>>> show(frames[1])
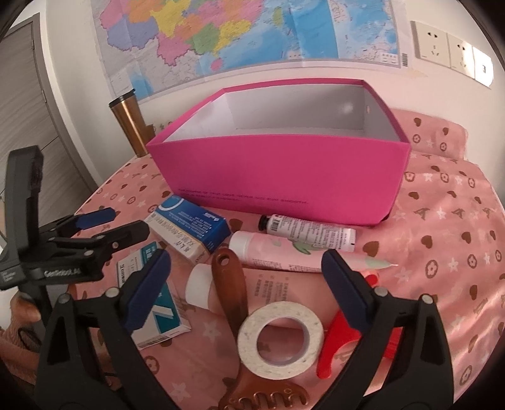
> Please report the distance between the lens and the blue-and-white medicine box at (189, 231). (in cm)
20.9 cm, roughly.
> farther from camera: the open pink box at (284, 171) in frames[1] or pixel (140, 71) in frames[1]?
Pixel (140, 71) in frames[1] lies farther out.
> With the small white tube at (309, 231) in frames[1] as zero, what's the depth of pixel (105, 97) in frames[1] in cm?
Roughly 42.3 cm farther from the camera.
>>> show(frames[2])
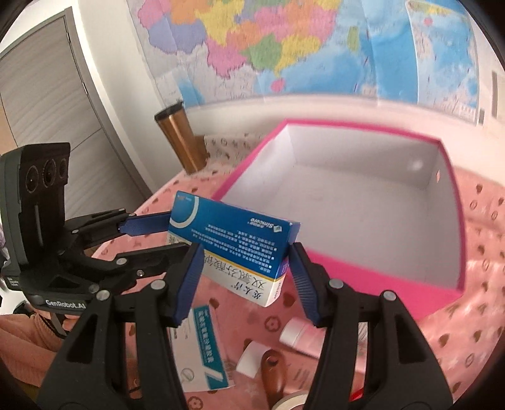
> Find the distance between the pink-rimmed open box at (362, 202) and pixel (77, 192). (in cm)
Looks like 151.2 cm.
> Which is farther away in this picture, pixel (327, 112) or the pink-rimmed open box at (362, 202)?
Pixel (327, 112) is more distant.
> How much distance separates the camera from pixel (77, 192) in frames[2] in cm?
The depth is 97.2 cm.
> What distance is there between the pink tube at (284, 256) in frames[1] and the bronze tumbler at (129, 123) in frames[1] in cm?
Close to 52.2 cm.
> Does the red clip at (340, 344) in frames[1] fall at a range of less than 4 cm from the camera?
no
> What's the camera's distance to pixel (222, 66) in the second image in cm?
38.9 cm, roughly.
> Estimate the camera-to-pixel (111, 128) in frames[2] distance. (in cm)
Close to 106.5 cm.
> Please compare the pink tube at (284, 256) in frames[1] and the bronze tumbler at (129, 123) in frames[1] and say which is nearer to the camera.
The nearer one is the pink tube.
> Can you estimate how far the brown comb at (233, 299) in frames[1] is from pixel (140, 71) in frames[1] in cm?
Roughly 66.8 cm.
